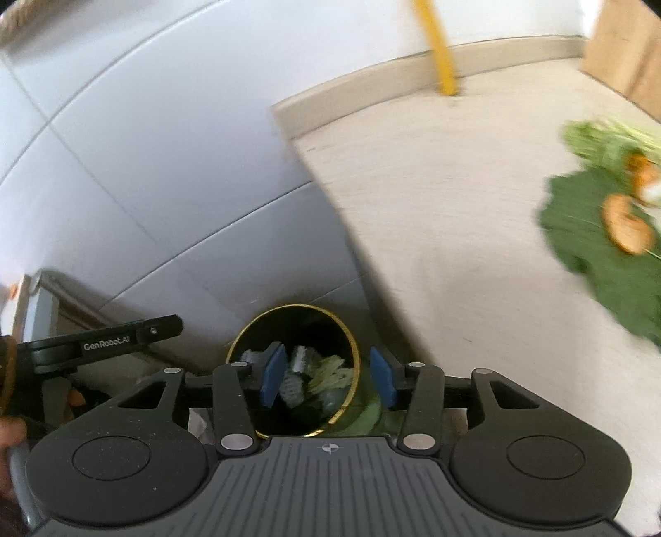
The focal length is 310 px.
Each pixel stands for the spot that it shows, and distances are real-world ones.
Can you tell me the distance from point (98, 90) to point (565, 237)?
0.410 metres

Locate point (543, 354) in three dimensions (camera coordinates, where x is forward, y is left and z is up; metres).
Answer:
(0.139, -0.118, -0.042)

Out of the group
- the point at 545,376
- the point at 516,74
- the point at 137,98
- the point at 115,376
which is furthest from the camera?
the point at 115,376

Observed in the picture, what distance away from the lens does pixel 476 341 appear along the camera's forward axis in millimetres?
155

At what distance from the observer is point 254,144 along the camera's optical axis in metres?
0.316

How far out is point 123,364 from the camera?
0.506m

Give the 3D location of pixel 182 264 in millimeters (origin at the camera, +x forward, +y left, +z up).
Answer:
(401, 208, 21)

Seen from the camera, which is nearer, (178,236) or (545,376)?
(545,376)

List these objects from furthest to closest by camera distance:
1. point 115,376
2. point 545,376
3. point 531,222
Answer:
point 115,376 → point 531,222 → point 545,376

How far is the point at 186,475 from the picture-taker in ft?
0.144

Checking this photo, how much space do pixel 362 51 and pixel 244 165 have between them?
18.7cm

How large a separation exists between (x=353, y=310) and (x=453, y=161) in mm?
464

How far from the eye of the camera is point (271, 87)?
0.271 meters

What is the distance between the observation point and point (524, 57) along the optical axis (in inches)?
11.73

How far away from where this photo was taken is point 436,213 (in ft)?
0.683

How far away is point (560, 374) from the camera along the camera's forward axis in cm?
12.9

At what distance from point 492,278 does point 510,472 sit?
149 mm

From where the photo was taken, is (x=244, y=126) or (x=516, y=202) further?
(x=244, y=126)

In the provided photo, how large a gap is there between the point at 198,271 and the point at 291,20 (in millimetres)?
349

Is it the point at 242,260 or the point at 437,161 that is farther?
the point at 242,260

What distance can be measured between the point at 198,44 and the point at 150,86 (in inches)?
2.38

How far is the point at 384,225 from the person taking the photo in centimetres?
21.6

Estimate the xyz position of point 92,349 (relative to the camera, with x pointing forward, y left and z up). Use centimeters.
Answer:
(14.5, 14.6, -4.3)
